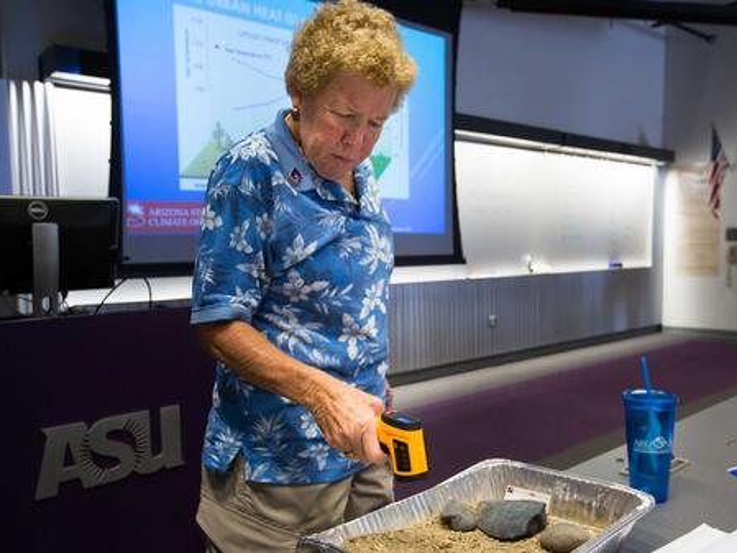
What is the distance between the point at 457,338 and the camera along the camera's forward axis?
4.52 m

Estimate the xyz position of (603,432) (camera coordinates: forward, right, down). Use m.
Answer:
(3.30, 1.23, 0.82)

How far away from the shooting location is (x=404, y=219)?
398cm

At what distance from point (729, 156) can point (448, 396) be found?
4118 millimetres

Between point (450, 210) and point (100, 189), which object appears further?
point (450, 210)

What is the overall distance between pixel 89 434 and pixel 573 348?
462cm

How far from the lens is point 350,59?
778 mm

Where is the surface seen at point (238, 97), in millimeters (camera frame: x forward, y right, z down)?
(3069, -643, -887)

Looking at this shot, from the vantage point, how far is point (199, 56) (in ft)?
9.56

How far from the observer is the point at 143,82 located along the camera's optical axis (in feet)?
8.98

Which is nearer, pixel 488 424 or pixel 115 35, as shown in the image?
pixel 115 35

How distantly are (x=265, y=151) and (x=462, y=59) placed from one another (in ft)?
13.2

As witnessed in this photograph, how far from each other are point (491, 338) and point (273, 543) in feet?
13.5

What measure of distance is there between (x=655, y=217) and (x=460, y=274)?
3.05 m

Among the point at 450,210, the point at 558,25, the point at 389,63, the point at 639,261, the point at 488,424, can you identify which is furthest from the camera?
the point at 639,261

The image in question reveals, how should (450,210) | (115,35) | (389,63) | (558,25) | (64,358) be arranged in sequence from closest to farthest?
(389,63)
(64,358)
(115,35)
(450,210)
(558,25)

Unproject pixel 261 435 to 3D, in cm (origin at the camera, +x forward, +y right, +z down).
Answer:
(83, -14, 21)

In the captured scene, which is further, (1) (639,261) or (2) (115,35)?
(1) (639,261)

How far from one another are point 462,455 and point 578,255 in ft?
10.5

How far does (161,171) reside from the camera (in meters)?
2.85

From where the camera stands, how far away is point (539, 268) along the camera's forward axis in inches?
206

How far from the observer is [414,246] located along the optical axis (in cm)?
405

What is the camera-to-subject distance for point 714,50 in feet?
20.4
